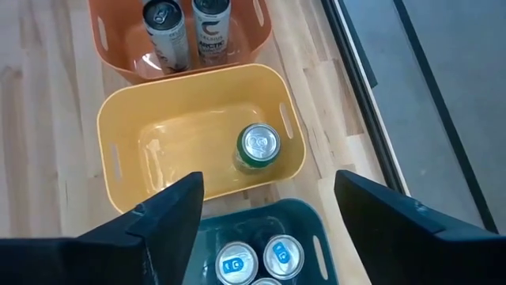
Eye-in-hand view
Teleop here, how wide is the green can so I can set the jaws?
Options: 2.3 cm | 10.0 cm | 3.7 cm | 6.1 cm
6.1 cm
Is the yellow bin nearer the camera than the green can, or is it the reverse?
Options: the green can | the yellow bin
the green can
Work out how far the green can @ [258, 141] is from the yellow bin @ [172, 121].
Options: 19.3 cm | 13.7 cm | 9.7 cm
19.3 cm
